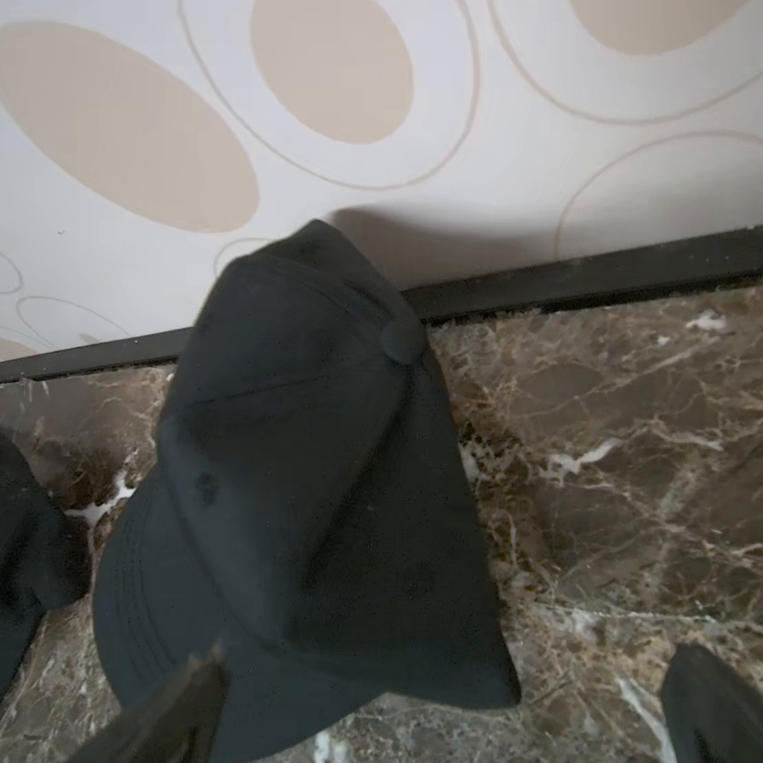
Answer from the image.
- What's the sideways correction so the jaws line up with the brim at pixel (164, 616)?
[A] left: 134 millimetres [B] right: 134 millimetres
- [A] left: 134 millimetres
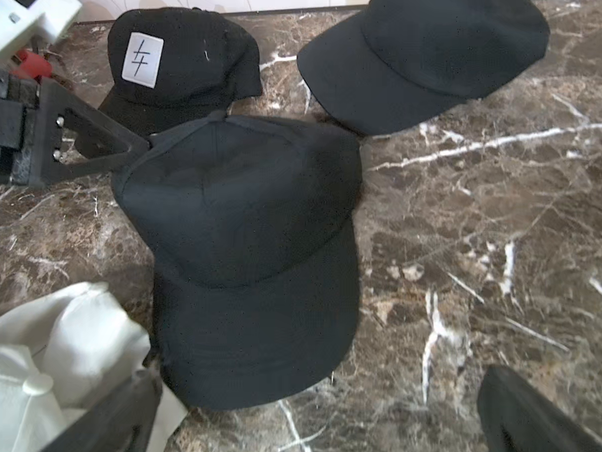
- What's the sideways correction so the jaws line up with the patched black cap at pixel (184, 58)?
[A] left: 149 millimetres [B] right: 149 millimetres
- [A] left: 149 millimetres
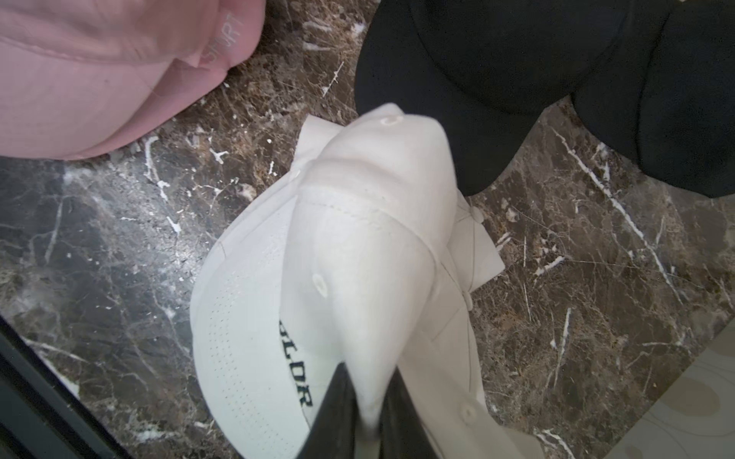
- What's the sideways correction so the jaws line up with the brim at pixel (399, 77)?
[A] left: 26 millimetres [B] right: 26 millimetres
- [B] right: 26 millimetres
